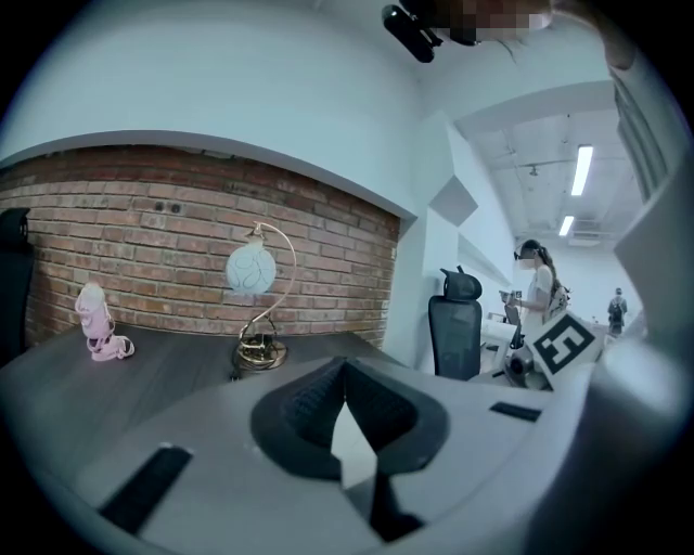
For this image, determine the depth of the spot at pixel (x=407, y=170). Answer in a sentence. The photo places the spot at pixel (x=407, y=170) at a depth of 77.4 cm.
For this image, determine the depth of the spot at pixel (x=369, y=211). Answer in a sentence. The photo places the spot at pixel (x=369, y=211) at a depth of 82.3 cm.
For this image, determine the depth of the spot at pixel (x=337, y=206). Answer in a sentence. The photo places the spot at pixel (x=337, y=206) at a depth of 72.5 cm.
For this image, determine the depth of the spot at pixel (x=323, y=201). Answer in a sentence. The photo places the spot at pixel (x=323, y=201) at a depth of 68.7 cm.
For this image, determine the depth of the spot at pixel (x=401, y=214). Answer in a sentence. The photo places the spot at pixel (x=401, y=214) at a depth of 83.2 cm.
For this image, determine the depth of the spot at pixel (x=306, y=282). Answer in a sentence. The photo places the spot at pixel (x=306, y=282) at a depth of 68.0 cm.
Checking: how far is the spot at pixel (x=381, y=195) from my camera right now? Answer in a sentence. The spot at pixel (x=381, y=195) appears at a camera distance of 68.2 cm.
